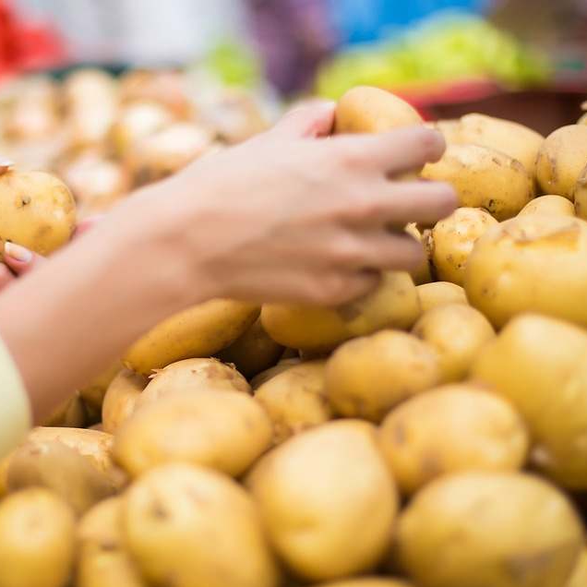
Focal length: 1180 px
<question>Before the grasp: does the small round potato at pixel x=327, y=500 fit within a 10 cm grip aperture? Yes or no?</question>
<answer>yes</answer>
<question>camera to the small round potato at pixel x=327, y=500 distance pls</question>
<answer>49.9 cm</answer>
